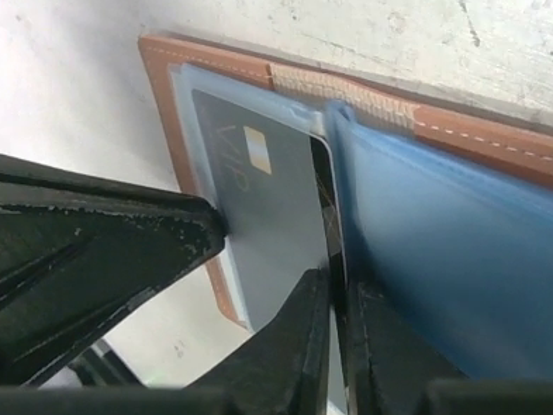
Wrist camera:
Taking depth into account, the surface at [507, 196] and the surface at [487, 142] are 0.01 m apart.
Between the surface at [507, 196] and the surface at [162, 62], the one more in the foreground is the surface at [507, 196].
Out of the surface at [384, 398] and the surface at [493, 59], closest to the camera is the surface at [384, 398].
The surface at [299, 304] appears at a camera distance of 0.12 m.
